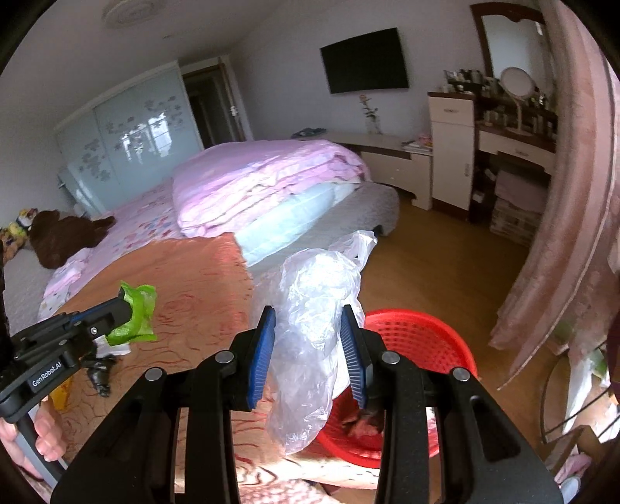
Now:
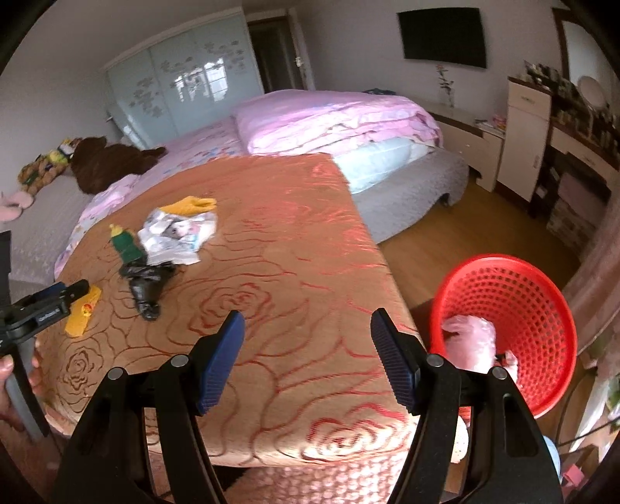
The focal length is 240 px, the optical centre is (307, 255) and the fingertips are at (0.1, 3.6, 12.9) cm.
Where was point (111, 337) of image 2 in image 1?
[83, 409]
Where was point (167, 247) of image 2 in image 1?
[108, 343]
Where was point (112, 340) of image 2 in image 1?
[84, 412]
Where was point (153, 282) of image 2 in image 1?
[102, 370]
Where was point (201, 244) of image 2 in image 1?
[130, 337]
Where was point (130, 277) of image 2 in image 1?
[87, 368]
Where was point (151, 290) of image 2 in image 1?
[102, 376]
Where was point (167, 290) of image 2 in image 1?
[113, 374]
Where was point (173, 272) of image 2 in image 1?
[115, 361]
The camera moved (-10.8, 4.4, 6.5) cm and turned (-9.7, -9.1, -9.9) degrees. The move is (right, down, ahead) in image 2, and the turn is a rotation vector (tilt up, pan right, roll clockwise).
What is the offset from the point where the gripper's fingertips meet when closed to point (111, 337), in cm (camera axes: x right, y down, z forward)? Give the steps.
In image 1: (83, 409)
Lens distortion: too large to triangulate
Depth by eye ≈ 18.7 cm
Right of the camera ≈ -22.0 cm
Down from the camera ≈ 9.1 cm
From the fingertips = (right, down, depth) - fingertips = (-22.0, 9.1, 18.7) - (0.1, 3.6, 12.9) = (-22.1, 5.5, 5.8) cm
Is that point where the fingertips would close? no
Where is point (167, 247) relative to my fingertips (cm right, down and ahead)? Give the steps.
In image 1: (108, 343)
Lens distortion: too large to triangulate
Depth by eye ≈ 24.6 cm
Right of the camera ≈ -16.4 cm
Down from the camera ≈ -0.9 cm
From the fingertips = (right, down, depth) - fingertips = (-16.4, -0.9, 24.6) - (0.1, 3.6, 12.9) = (-16.5, -4.5, 11.7) cm
Is that point where the fingertips would close? no
